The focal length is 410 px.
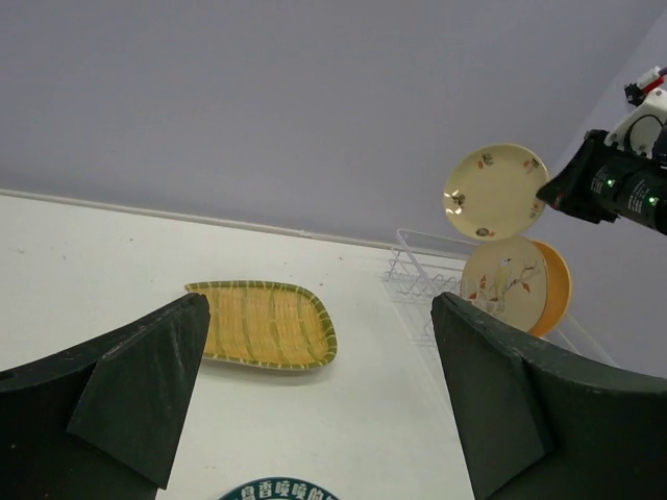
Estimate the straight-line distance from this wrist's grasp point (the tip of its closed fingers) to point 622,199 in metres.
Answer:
0.393

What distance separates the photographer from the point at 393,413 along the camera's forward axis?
0.563 metres

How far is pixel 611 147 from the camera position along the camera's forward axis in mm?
437

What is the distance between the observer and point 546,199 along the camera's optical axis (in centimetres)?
52.0

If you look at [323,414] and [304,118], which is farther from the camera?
[304,118]

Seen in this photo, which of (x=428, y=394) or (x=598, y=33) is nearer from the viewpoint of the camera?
(x=428, y=394)

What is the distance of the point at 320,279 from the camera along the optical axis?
0.752 meters

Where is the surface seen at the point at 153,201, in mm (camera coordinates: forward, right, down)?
(747, -336, -100)

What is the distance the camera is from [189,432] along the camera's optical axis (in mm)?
434

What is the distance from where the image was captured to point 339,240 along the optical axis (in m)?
0.905

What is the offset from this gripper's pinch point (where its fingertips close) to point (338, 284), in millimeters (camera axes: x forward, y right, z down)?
(612, 9, 37)

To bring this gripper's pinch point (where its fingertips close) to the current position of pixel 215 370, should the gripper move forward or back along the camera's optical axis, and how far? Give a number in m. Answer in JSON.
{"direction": "forward", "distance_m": 0.360}

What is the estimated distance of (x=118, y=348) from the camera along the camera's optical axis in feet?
0.304

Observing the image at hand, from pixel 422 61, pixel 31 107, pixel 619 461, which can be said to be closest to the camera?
pixel 619 461

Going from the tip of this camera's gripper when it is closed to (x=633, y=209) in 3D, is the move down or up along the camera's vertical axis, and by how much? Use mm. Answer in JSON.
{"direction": "up", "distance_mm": 61}

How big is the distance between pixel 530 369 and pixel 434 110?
80.0 cm

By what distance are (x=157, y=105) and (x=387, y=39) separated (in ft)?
1.297

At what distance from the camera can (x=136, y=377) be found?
0.319 ft

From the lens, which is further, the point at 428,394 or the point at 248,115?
the point at 248,115

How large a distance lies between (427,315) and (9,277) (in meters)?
0.659

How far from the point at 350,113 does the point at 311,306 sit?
0.367m

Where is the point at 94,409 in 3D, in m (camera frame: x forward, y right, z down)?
(0.081, -0.049, 0.031)

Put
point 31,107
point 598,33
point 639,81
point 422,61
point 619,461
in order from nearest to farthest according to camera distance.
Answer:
point 619,461 < point 639,81 < point 31,107 < point 422,61 < point 598,33

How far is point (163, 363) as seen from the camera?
0.368 ft

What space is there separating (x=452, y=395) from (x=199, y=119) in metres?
0.670

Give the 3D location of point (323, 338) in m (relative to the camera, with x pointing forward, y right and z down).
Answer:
(0.598, -0.019, 0.120)

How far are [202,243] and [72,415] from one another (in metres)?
0.661
